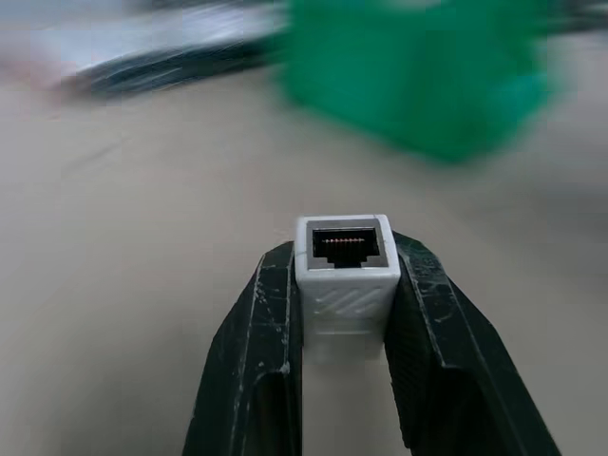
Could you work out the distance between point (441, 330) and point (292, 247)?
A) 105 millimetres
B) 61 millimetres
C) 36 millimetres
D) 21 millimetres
C)
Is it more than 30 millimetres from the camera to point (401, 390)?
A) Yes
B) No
A)
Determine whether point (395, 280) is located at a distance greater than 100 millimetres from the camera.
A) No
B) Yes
A)
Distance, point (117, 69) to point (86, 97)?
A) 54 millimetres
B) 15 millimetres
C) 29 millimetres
C)
